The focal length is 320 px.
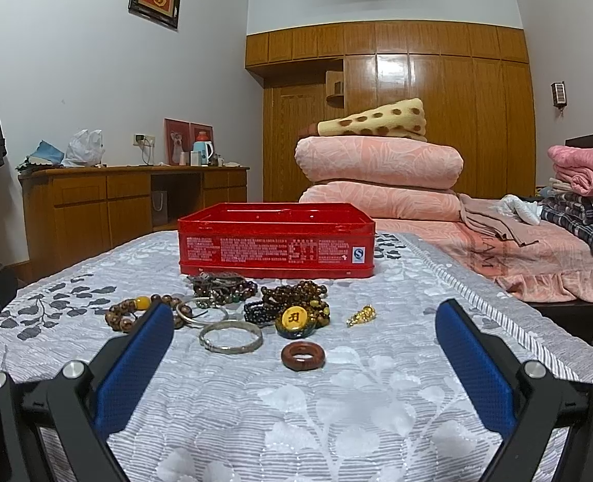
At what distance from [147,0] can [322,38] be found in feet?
7.011

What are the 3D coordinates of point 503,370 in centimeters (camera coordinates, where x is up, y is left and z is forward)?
(-3.5, -5.3, 6.5)

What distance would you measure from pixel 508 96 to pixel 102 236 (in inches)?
157.30

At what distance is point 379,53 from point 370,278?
3601mm

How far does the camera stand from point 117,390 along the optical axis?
6.7 centimetres

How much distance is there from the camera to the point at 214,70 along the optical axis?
3.087 meters

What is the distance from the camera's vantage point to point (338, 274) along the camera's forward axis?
1.233 ft

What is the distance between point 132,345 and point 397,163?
3.668 feet

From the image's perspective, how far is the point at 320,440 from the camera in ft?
0.427

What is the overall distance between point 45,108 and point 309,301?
7.066 ft

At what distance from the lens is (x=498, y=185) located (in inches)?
116.53

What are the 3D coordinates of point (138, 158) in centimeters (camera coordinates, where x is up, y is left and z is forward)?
(65.0, 129.6, 231.3)

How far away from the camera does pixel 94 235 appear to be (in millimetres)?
1546

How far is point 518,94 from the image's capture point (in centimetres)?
265.2

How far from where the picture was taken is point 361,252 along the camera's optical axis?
0.371 metres

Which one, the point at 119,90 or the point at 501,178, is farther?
the point at 501,178

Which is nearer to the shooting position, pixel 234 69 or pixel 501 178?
pixel 501 178

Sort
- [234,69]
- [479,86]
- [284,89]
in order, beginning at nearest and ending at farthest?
[479,86], [234,69], [284,89]

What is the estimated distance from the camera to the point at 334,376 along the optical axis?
0.184m

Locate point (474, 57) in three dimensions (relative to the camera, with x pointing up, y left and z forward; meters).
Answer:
(2.031, -2.020, 2.734)

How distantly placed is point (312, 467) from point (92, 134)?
2.021m

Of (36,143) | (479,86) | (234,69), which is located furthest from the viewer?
(234,69)

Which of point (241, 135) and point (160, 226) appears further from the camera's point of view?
point (241, 135)
